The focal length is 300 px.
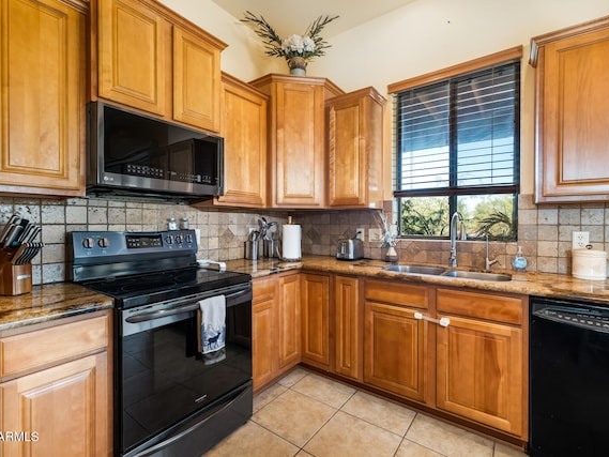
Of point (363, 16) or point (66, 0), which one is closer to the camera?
point (66, 0)

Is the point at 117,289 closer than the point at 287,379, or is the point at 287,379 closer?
the point at 117,289

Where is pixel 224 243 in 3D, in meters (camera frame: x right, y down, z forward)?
(-0.69, 0.13, 2.56)

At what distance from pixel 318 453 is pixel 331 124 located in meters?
2.32

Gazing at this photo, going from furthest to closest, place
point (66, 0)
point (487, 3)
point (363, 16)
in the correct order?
point (363, 16) → point (487, 3) → point (66, 0)

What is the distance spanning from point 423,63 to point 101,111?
239 centimetres

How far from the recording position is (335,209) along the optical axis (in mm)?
2633

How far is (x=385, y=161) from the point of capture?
2673 mm

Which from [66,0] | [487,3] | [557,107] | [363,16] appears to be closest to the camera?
[66,0]

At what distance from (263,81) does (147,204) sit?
139 cm

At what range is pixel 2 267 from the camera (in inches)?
50.2

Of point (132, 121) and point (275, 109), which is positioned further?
point (275, 109)

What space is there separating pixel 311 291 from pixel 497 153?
1747mm

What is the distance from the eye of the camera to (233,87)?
226cm

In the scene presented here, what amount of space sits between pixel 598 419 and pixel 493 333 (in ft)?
1.67

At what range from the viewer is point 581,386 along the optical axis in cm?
141

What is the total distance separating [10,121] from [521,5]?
311cm

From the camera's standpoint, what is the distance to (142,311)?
1.35 m

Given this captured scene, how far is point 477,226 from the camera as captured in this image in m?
2.30

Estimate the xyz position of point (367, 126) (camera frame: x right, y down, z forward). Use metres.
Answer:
(0.51, -0.83, 2.43)

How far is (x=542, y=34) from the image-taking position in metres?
1.86

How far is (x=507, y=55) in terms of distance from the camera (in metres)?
2.13

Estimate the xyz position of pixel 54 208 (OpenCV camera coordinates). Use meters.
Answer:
(-1.37, -0.11, 1.62)
